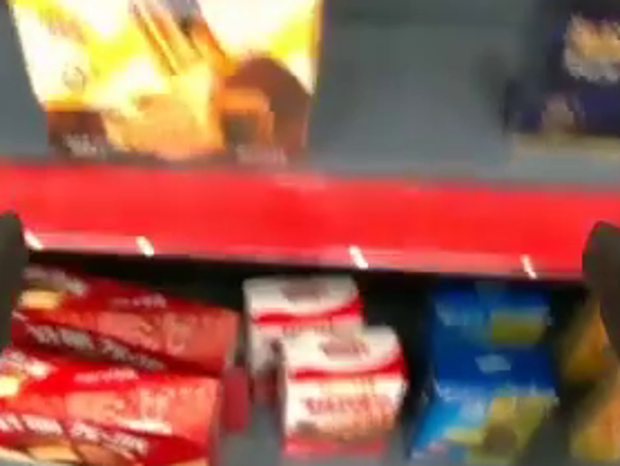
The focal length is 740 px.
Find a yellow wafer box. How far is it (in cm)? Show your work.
Pixel: (155, 7)
Edge pixels: (12, 12), (322, 12)
Span in pixels = 322 - 12 = 310 px
Physical span ~ 11.3 cm
Distance = focal length * physical span / span in pixels = 740 * 11.3 / 310 = 27.0 cm
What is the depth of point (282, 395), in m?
0.608
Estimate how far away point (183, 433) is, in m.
0.561
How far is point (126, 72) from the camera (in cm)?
28.5
